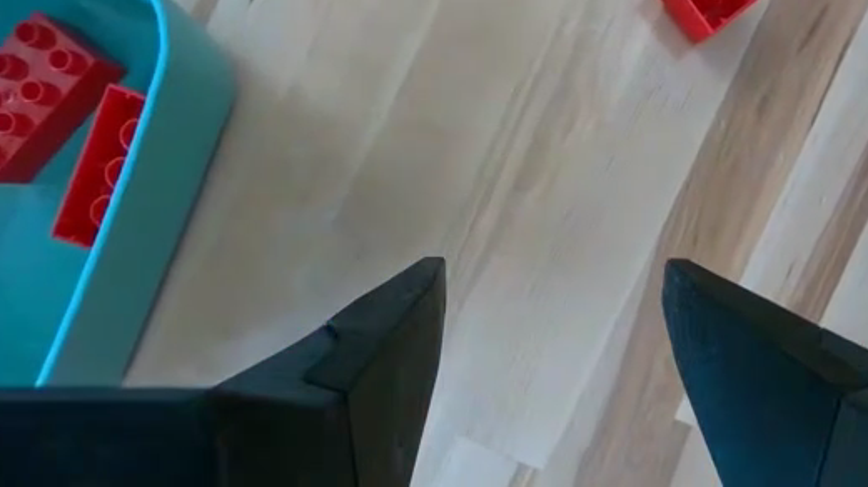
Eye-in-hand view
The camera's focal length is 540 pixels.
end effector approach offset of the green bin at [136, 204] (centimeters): 6.5
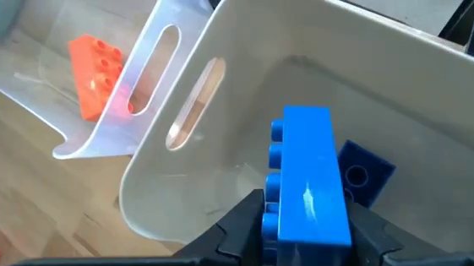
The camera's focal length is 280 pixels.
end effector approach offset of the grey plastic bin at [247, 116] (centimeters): 10.9
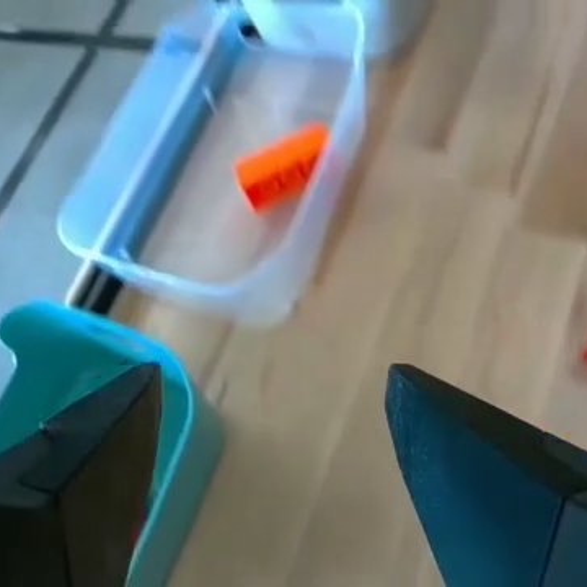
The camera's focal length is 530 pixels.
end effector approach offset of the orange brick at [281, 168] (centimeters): 25.0
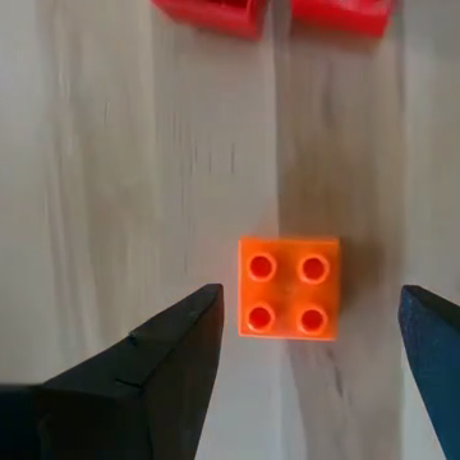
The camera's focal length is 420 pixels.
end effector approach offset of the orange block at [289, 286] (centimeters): 1.9
